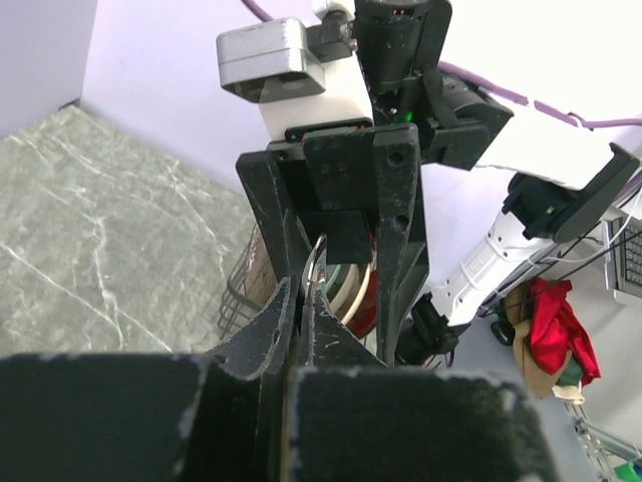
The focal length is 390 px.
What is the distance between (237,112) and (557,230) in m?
0.594

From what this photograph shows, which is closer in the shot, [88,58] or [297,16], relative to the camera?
[297,16]

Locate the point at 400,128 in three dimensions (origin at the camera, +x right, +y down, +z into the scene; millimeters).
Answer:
(39, -56, 190)

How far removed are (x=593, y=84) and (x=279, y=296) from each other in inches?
29.08

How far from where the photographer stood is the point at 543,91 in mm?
646

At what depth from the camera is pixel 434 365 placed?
0.684m

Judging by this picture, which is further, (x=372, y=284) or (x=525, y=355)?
(x=525, y=355)

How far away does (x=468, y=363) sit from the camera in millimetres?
814

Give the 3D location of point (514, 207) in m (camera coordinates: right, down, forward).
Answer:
(0.250, -0.046, 0.502)

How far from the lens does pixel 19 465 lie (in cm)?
2.9

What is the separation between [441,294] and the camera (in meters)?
0.612

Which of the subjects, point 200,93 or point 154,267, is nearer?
point 154,267

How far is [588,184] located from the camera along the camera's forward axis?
0.422 metres

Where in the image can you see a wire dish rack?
(239, 285)

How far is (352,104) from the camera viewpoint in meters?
0.199

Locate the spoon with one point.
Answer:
(316,264)

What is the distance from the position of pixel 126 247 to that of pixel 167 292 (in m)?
0.096

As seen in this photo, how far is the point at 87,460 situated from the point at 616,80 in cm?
82.3

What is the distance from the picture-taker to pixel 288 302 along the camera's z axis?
0.385ft
